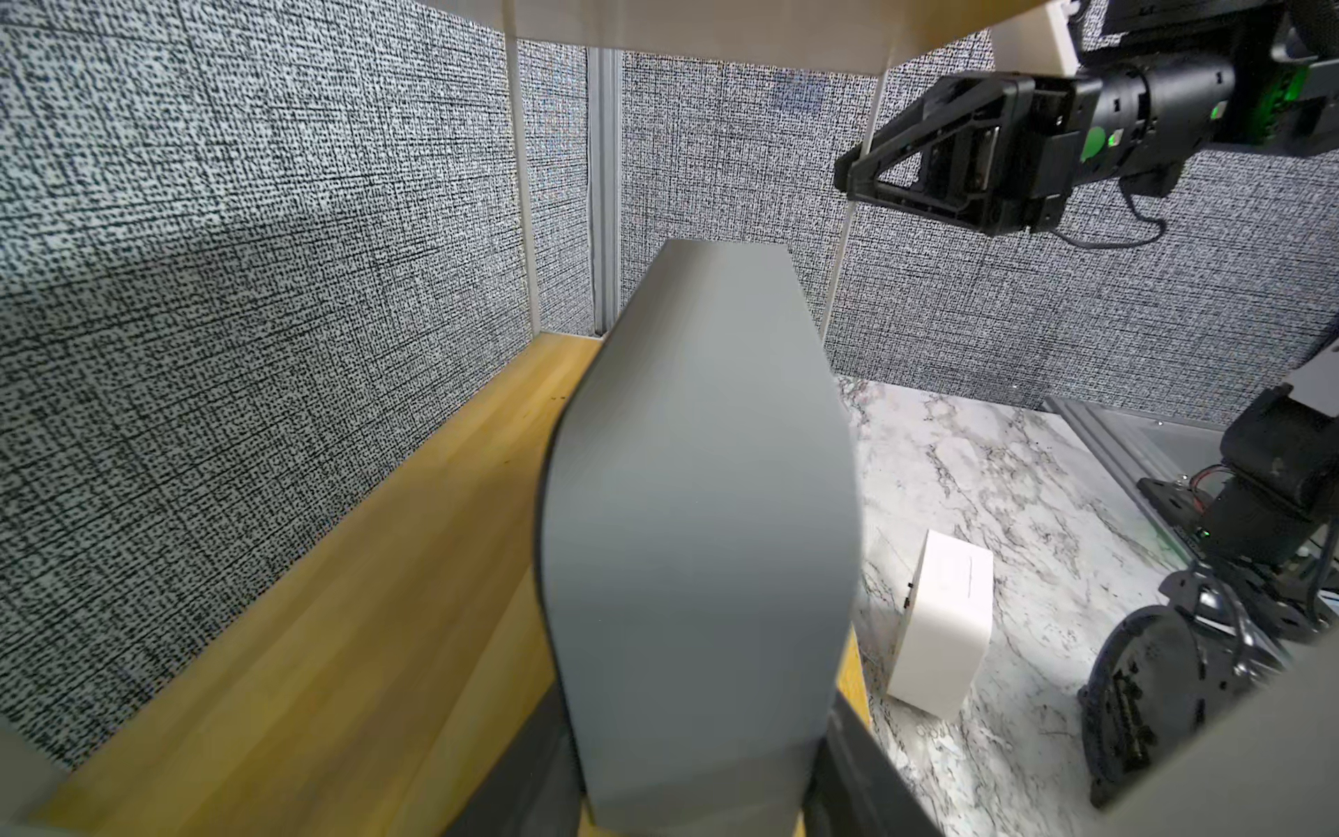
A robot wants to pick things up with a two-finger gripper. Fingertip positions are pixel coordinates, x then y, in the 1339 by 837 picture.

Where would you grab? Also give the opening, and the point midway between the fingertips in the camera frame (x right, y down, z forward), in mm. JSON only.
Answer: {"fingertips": [[881, 583], [999, 633]], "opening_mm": 73, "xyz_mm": [165, 111, 306]}

